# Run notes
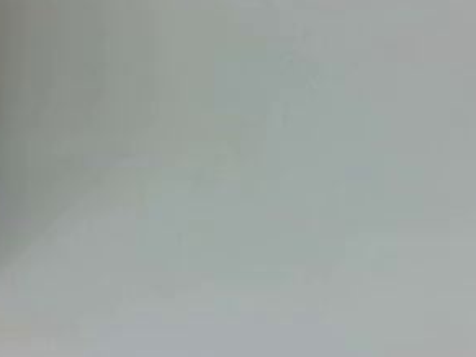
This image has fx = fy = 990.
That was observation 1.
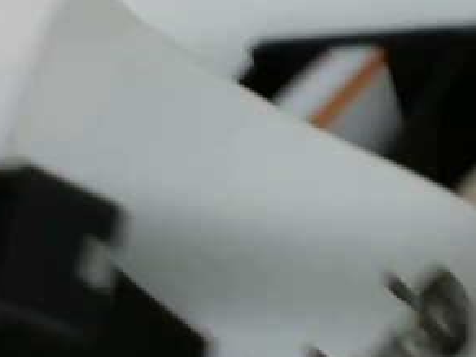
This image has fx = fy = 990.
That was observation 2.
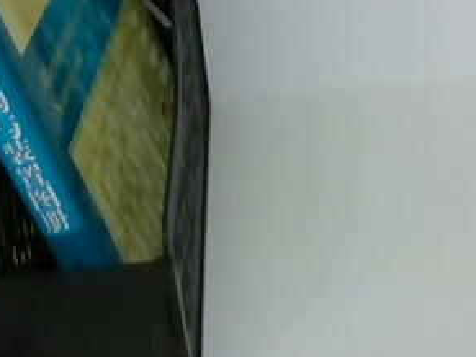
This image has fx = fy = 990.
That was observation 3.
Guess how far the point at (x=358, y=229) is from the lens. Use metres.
0.51 meters
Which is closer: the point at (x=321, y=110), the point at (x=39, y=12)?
The point at (x=39, y=12)
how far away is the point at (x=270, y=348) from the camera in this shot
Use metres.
0.45 meters
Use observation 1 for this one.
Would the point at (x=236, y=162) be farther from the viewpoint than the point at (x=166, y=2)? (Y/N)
N
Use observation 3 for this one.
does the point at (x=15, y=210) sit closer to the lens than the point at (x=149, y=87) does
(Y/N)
Y
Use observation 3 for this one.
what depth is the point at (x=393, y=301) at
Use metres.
0.46 meters
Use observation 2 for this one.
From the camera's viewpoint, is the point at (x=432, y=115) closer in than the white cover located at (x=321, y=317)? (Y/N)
N
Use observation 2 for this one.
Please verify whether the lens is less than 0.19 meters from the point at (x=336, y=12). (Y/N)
N
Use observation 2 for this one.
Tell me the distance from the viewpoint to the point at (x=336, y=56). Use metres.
0.37 meters
